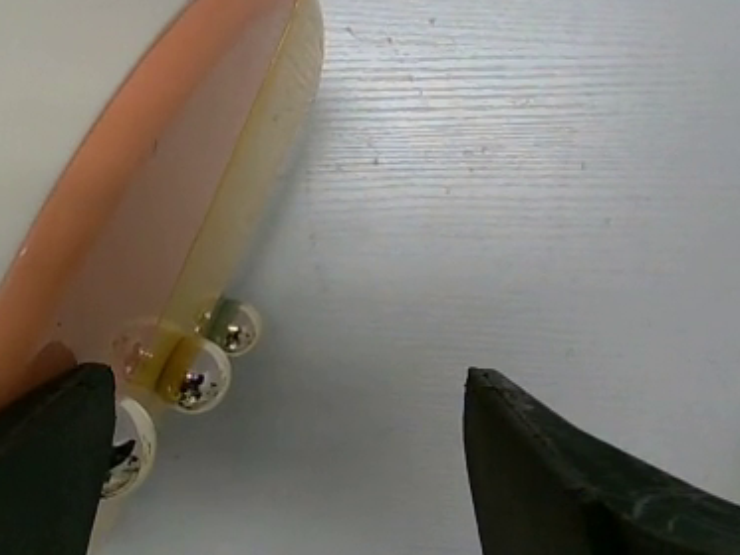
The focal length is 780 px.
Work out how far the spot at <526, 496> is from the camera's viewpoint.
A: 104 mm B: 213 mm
A: 104 mm

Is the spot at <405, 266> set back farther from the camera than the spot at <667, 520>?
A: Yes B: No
A: Yes

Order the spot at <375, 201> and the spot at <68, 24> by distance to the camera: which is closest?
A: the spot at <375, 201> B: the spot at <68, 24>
B: the spot at <68, 24>

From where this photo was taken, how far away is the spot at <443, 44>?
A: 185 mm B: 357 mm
B: 357 mm

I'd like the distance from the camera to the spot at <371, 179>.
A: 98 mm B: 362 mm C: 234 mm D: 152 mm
B: 362 mm

